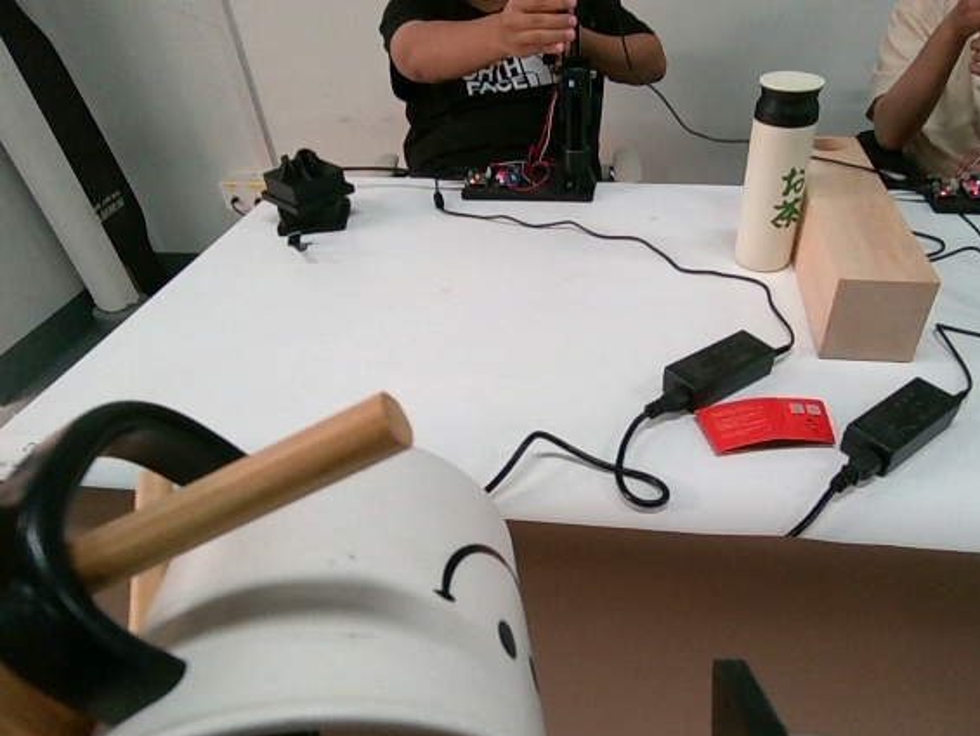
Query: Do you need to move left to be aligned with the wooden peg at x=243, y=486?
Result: yes
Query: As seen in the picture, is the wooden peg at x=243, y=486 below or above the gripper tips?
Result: above
